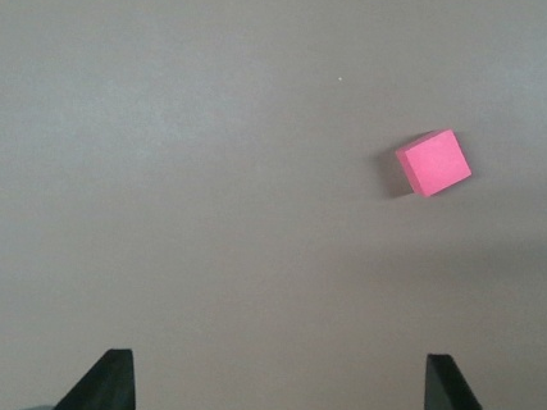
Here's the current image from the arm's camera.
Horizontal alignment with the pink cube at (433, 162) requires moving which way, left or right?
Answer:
right
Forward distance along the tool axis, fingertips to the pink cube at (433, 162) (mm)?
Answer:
411 millimetres
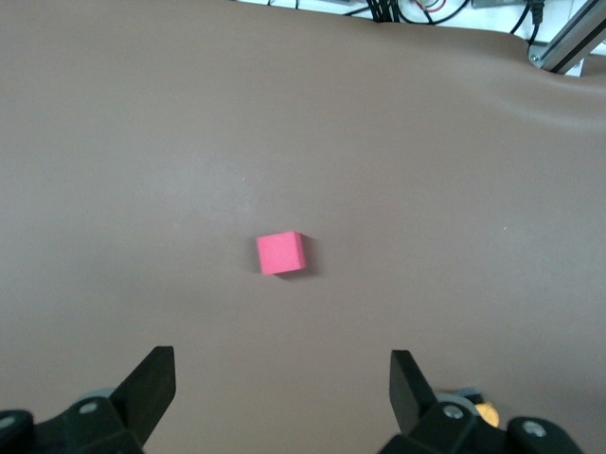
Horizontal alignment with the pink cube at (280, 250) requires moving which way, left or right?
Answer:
left
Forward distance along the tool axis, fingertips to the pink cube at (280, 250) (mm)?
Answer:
398 millimetres
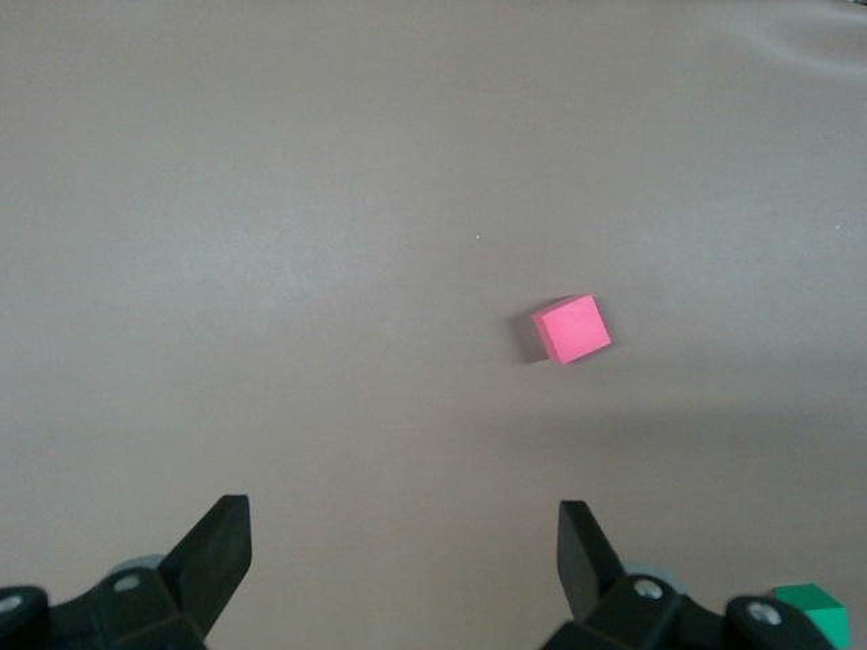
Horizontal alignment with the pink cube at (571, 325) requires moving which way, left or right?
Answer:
right
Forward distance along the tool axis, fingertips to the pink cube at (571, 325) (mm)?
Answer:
415 millimetres
